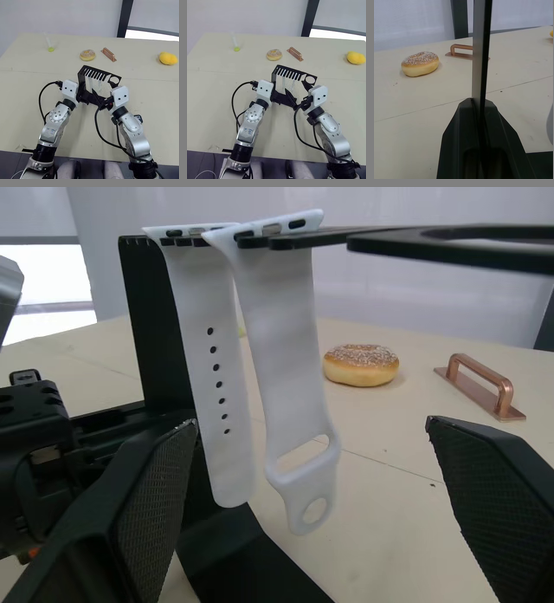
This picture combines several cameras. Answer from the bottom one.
Which is closest to the camera between point x=387, y=577 and point x=136, y=240? Tell me briefly.
Answer:
Point x=136, y=240, by the look of it.
How far into the scene is point x=493, y=397, counting from the camera, in m? Tell me briefly.
Answer:
The camera is 0.367 meters from point x=493, y=397.
distance from camera to point x=156, y=520, in m? Tell me briefly.
Answer:
0.071 meters, roughly.
Estimate how far from the lens point x=520, y=567 is. Give it in m. Tell me briefly.
Answer:
Its depth is about 0.064 meters.
Between point x=493, y=397 and point x=520, y=567, how far is it, in m? Tell me briefly.
Answer:
The distance is about 0.361 meters.
